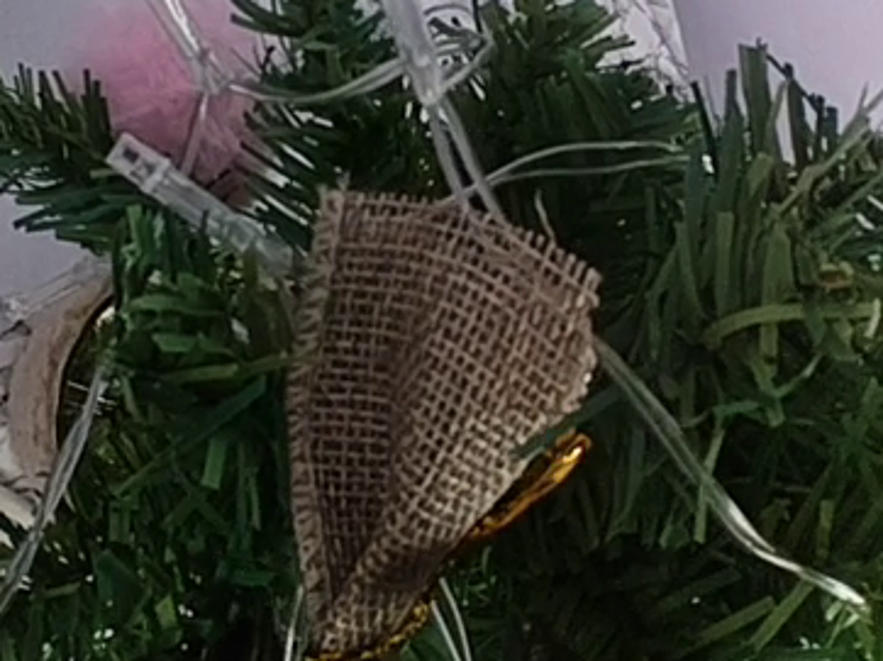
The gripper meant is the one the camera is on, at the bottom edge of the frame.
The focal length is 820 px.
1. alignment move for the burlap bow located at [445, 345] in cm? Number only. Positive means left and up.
[-0.5, 3.9]
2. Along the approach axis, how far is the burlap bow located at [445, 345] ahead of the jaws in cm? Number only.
1.2
